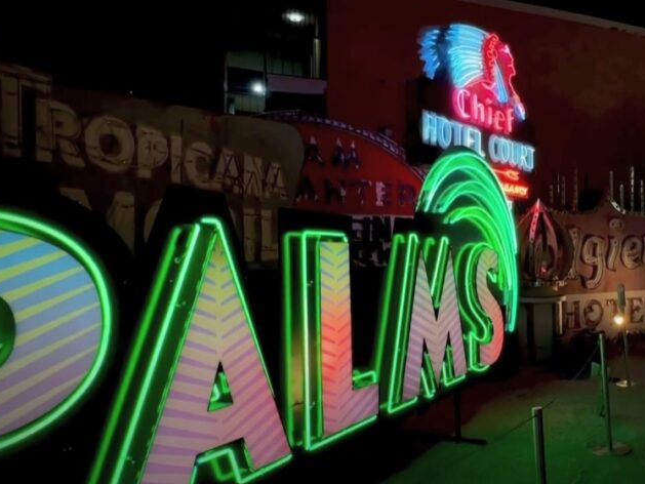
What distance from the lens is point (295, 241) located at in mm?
4045

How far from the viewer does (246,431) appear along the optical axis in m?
3.55

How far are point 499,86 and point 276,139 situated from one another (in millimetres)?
5952

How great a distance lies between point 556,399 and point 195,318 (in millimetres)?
6752

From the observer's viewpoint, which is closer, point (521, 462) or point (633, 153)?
point (521, 462)

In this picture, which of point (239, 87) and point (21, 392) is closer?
point (21, 392)

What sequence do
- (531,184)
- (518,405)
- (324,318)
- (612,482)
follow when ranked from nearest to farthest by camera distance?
(324,318)
(612,482)
(518,405)
(531,184)

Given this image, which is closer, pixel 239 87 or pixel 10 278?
pixel 10 278

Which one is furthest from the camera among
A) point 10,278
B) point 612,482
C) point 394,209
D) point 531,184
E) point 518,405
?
point 531,184

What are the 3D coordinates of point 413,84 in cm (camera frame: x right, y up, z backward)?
(168, 289, -1137)

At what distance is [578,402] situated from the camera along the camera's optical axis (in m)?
8.21

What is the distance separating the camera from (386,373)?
491 cm

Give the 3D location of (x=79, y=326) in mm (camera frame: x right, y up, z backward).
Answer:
(-1042, -363, -2699)

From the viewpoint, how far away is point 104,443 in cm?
279

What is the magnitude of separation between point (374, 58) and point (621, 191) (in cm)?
689

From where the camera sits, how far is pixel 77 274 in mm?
2694

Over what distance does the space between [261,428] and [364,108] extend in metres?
9.05

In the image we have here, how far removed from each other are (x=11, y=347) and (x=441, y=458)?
4.57m

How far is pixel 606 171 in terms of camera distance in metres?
15.7

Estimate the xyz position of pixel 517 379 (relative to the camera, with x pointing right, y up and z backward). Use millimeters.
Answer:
(3089, -2186, -9790)

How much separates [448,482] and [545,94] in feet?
38.7

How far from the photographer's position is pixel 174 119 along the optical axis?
7.16 meters

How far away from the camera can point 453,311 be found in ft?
19.2
